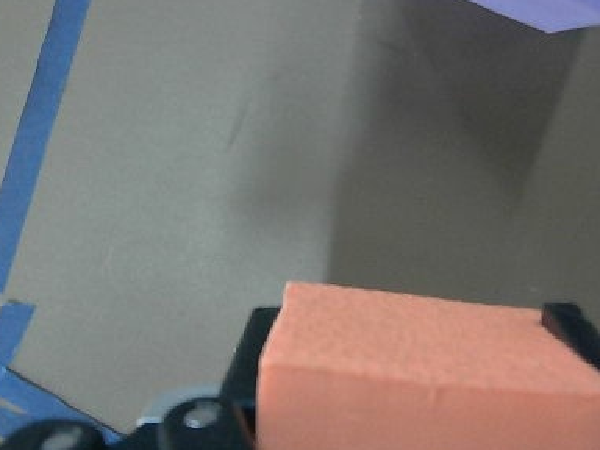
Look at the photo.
### Checking: how far is pixel (x=467, y=392) from my camera right now? Give it in cm. Digits only.
11.7

### Could you estimate how far pixel (x=88, y=157) is from the camera? Give it in cm. Digits only.
24.0

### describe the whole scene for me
A salmon-orange block sits between black gripper parts at the bottom of the view. Behind it is a plain grey-brown surface with shadows across it and strips of blue tape along the left side. Part of a flat-looking purple object shows at the top right.

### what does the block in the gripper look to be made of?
It looks like foam.

### i need the depth for pixel (x=486, y=22)
Give it in cm. Digits only.
22.5

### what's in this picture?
A wrist-camera view of a black gripper with an orange block between its jaws, above a grey-brown surface with blue tape on it.

### What's the camera's distance to the orange block @ (x=438, y=410)? Give it in cm. Digits only.
11.6

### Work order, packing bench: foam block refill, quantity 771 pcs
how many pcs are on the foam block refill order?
The order is for 771 pcs.

